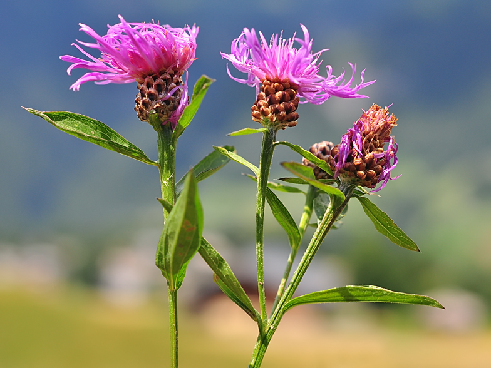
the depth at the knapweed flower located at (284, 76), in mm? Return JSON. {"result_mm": 177}
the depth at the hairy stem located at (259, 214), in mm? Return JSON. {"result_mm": 176}
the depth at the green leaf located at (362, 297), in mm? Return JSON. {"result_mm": 172}
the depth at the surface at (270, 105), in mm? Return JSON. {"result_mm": 176}
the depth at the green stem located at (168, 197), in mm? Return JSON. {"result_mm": 177}
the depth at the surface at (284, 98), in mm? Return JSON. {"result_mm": 176}
